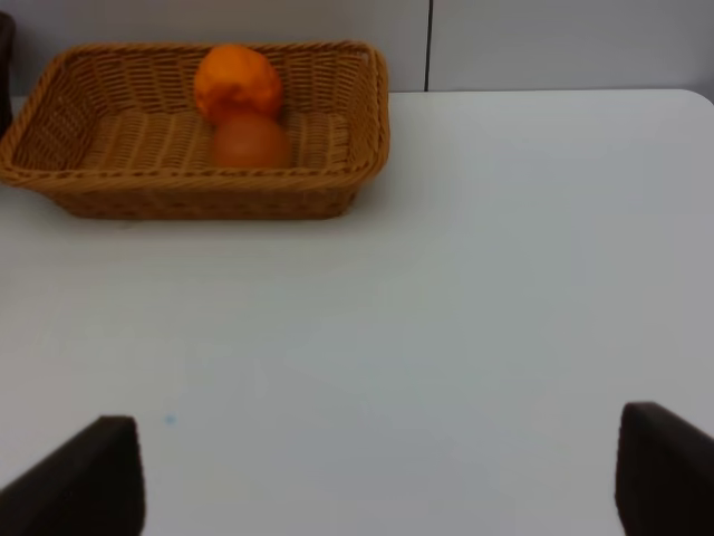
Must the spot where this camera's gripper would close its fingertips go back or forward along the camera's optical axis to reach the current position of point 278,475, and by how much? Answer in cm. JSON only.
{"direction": "forward", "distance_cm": 28.2}

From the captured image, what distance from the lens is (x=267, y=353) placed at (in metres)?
0.463

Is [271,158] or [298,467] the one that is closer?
[298,467]

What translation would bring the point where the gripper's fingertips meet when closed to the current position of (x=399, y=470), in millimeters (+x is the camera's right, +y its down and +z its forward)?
(22, 87, 282)

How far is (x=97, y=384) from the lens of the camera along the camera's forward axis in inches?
17.66

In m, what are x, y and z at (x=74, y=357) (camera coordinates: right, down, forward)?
(-0.192, 0.058, 0.464)

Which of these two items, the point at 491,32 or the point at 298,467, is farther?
the point at 491,32

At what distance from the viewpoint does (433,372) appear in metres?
0.449

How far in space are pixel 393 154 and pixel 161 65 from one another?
228 mm

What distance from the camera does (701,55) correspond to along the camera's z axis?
0.651 m

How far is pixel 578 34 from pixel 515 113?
0.295ft

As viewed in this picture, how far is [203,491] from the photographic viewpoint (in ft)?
1.298

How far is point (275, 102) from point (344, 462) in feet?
1.058

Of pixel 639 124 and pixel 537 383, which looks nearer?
pixel 537 383

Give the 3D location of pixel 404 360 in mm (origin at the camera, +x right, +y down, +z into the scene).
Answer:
(33, 59, 456)

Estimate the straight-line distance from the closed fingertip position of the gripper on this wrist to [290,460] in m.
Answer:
0.303

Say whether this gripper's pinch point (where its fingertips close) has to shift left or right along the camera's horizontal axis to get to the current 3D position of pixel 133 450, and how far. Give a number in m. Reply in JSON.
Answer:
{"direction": "left", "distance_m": 0.043}

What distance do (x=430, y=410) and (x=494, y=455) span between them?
4.8 cm

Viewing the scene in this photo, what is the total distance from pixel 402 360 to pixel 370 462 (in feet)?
0.255

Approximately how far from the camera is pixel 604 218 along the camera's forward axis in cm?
54.7

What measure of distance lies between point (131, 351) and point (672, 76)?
0.564m

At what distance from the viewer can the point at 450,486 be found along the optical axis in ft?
1.294

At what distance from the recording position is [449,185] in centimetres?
58.0

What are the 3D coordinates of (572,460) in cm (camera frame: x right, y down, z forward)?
(13.0, 11.2, 40.4)

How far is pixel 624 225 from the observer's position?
542 millimetres

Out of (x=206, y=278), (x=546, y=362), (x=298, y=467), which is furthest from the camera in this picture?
(x=206, y=278)

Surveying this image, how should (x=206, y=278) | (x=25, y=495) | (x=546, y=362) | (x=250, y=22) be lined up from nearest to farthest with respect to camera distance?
(x=25, y=495)
(x=546, y=362)
(x=206, y=278)
(x=250, y=22)
